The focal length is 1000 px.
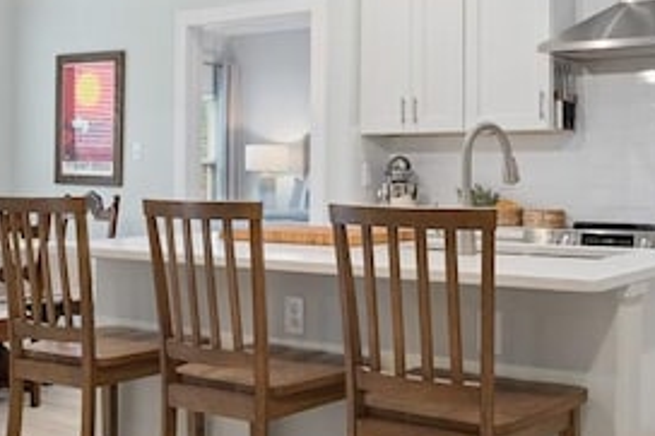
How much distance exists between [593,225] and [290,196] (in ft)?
14.7

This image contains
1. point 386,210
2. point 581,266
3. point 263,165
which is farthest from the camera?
point 263,165

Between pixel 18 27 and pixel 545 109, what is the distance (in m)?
4.12

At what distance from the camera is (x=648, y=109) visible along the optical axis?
4.90 meters

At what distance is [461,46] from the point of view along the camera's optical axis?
16.9 feet

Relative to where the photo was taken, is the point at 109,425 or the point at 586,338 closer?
the point at 586,338

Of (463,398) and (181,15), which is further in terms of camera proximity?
(181,15)

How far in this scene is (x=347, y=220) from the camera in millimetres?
2274

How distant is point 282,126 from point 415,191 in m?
3.71

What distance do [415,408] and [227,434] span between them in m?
1.09

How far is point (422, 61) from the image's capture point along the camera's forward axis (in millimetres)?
5265

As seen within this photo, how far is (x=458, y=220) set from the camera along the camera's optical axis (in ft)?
6.93

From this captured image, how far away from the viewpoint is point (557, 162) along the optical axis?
5.19 meters

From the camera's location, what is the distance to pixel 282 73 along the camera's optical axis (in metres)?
9.09

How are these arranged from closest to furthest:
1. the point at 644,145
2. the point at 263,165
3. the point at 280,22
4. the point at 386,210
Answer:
the point at 386,210 < the point at 644,145 < the point at 280,22 < the point at 263,165

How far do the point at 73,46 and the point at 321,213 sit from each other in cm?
247

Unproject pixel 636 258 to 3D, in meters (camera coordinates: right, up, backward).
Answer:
(0.86, -0.11, -2.77)

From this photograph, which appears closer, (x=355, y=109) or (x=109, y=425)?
(x=109, y=425)

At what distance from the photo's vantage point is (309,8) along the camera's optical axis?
556cm

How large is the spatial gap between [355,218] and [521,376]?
2.25 ft

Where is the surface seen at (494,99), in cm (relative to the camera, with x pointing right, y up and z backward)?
(85, 60, -504)

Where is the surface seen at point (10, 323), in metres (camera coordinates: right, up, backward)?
(-0.98, -0.32, -3.11)

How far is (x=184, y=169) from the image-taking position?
20.6 ft
